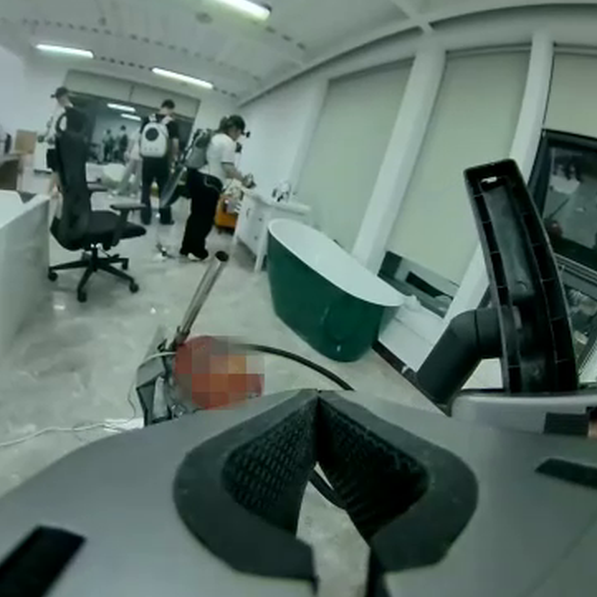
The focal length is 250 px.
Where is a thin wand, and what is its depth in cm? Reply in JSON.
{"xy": [194, 300], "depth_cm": 57.4}
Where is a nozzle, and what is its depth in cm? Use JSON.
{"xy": [523, 285], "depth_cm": 13.7}
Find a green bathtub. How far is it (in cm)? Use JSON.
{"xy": [336, 291], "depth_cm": 147.3}
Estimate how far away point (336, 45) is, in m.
2.420
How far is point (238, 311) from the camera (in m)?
1.816
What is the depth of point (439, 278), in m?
2.224
